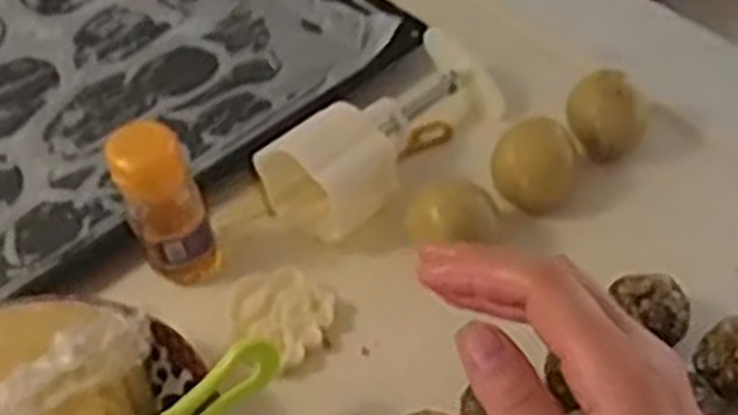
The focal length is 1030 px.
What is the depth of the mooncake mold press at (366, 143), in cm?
58.5
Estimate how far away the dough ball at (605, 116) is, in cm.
60.6
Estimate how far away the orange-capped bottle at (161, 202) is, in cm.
53.1
